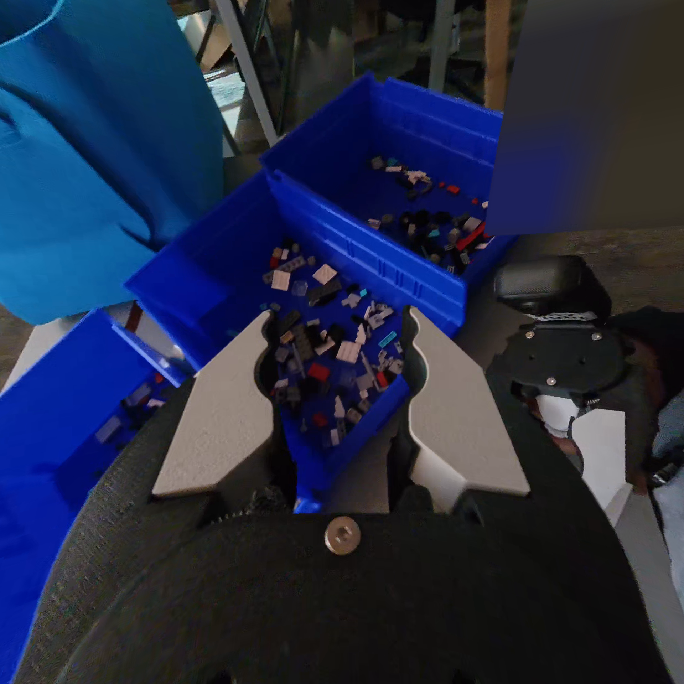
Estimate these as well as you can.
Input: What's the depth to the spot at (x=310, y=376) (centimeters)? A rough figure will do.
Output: 34cm.
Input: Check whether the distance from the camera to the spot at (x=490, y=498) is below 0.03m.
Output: No.
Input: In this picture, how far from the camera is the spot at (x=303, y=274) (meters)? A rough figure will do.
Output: 0.40m.
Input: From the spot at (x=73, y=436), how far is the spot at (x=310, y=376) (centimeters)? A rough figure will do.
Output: 29cm.
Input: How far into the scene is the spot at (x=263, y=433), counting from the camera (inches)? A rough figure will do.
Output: 3in.
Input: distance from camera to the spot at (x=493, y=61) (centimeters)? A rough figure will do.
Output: 124cm.
